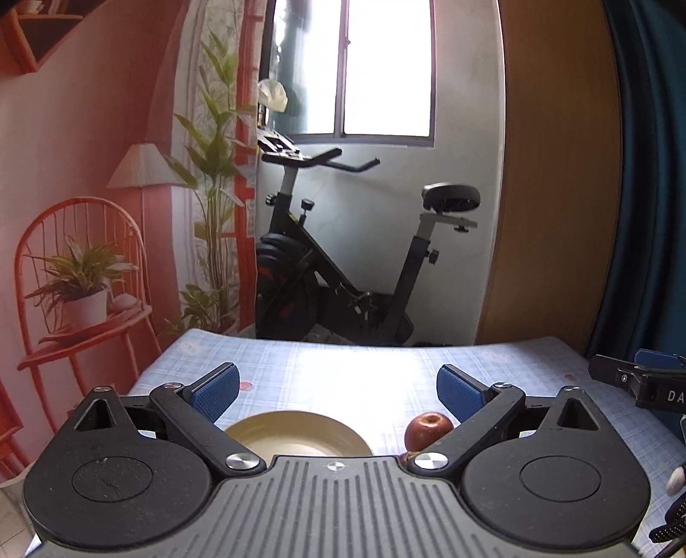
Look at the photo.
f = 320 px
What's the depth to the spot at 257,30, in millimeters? 879
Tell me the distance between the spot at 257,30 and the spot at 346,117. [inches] 26.4
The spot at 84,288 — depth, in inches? 23.3
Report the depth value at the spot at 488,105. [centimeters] 102.8
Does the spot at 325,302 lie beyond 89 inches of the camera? Nope.
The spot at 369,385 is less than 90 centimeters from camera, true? Yep.
